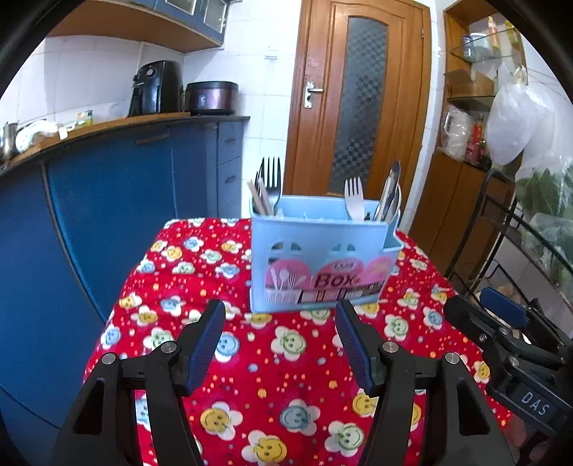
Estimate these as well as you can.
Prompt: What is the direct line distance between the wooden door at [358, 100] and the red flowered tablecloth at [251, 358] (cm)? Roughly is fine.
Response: 143

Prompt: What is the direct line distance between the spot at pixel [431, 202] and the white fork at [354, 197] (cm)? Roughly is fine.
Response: 111

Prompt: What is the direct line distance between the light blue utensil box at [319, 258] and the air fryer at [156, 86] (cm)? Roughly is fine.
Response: 96

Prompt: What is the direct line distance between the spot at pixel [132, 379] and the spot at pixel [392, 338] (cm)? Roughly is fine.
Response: 28

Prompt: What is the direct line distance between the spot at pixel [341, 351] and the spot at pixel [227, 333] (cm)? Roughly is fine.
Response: 13

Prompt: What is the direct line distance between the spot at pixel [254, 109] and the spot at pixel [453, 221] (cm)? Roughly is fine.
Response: 131

